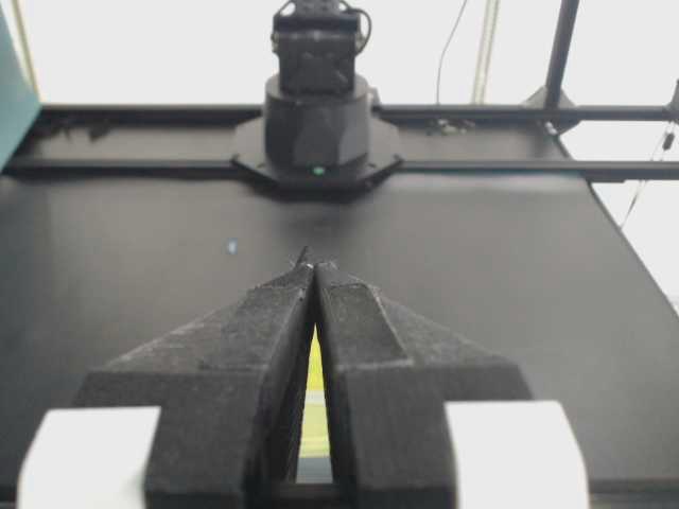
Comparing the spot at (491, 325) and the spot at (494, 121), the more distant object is the spot at (494, 121).
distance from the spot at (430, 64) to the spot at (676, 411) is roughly 95.0 cm
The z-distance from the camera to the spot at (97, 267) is 65.8 cm.
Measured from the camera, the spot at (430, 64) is 130.6 cm away.
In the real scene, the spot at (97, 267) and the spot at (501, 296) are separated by 38.6 cm, point to point.
